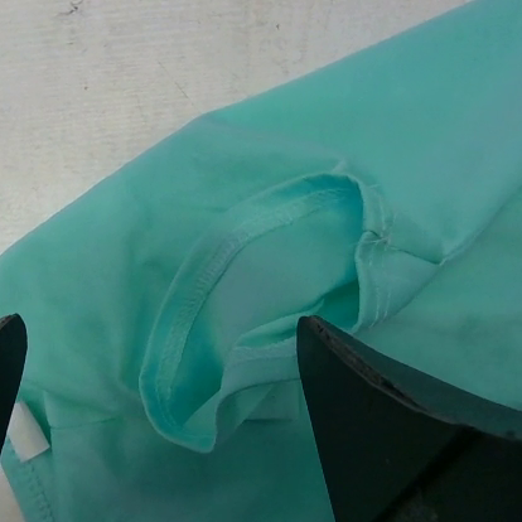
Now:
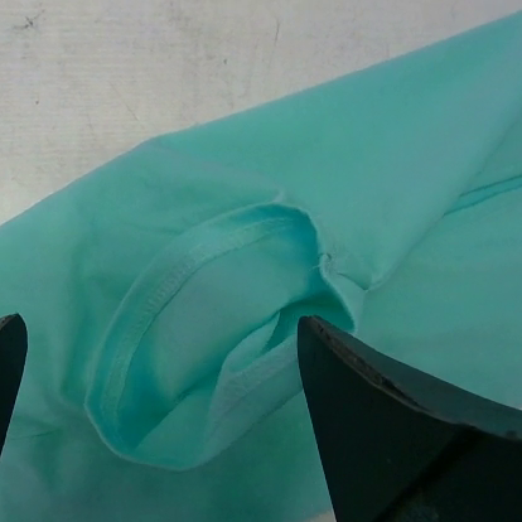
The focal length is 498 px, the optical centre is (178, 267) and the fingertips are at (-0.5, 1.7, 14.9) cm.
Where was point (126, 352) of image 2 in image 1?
[180, 334]
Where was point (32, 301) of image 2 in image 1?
[89, 289]
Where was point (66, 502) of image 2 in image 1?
[132, 488]
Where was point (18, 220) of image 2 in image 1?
[70, 208]
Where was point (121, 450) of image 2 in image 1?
[170, 433]
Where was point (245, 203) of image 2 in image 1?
[293, 176]
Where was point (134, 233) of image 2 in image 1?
[188, 214]
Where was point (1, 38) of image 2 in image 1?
[48, 26]
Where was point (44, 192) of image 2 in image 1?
[97, 178]
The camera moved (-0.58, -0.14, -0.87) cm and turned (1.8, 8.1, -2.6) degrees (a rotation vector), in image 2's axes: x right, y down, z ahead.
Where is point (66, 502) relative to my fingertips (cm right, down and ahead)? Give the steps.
Same point in image 1: (132, 488)
Lens distortion: small, but the parallax is too slight for a reliable depth
Estimated depth ≈ 22.4 cm
Right of the camera = (x - centre x) × depth / focal length = (66 - 178) × 22.4 / 498 = -5.0 cm
Down from the camera = (y - centre y) × depth / focal length = (502 - 267) × 22.4 / 498 = 10.6 cm
Offset = (right, down, depth) - fingertips = (-5.0, 10.6, 22.4) - (-0.5, 1.7, 14.9) = (-4.5, 8.9, 7.5) cm
Would closing now pinch that exact spot? no
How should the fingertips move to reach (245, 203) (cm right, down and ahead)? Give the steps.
Same point in image 1: (293, 176)
Lens distortion: too large to triangulate
Estimated depth ≈ 24.1 cm
Right of the camera = (x - centre x) × depth / focal length = (245 - 178) × 24.1 / 498 = 3.2 cm
Down from the camera = (y - centre y) × depth / focal length = (203 - 267) × 24.1 / 498 = -3.1 cm
Offset = (right, down, depth) - fingertips = (3.2, -3.1, 24.1) - (-0.5, 1.7, 14.9) = (3.7, -4.8, 9.2) cm
Would closing now pinch that exact spot? no
